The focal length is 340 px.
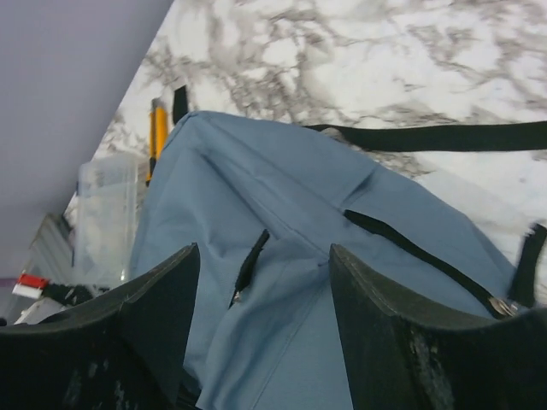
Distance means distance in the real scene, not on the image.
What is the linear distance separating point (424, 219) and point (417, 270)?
0.042 metres

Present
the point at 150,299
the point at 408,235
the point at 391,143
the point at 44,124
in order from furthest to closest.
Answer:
the point at 44,124 → the point at 391,143 → the point at 408,235 → the point at 150,299

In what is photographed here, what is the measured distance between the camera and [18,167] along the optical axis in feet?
1.926

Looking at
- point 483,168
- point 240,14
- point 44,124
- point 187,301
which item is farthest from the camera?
point 44,124

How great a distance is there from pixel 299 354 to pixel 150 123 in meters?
0.422

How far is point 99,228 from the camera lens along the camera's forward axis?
1.753ft

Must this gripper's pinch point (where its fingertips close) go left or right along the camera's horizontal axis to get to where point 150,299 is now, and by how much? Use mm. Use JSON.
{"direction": "left", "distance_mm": 28}

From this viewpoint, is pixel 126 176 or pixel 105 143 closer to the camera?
pixel 126 176

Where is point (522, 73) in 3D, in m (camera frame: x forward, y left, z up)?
(0.303, -0.225, 0.123)

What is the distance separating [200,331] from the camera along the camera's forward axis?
1.025ft

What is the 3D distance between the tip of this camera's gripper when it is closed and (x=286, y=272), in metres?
0.127

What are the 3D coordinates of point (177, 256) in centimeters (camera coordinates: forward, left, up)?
(12.7, 3.7, -1.9)

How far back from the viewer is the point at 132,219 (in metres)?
0.513

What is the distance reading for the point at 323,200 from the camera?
296 millimetres

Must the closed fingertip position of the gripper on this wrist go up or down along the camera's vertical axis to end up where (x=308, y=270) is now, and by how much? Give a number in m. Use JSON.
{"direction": "down", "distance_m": 0.031}

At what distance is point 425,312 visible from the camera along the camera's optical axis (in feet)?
0.235

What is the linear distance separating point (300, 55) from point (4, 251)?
681 millimetres

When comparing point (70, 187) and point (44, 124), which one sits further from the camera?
point (70, 187)

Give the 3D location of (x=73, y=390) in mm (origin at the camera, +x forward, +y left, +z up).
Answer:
(60, 37, -33)

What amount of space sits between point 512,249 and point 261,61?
36.7cm

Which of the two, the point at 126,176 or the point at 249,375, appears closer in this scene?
the point at 249,375

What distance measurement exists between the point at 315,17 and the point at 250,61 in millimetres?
103

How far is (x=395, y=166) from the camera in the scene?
0.350 m

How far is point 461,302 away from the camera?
24.3 cm

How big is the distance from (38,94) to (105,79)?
4.34 inches

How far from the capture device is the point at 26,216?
65.0cm

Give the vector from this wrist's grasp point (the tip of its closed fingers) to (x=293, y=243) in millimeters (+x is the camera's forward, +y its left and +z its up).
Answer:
(132, -20, -10)
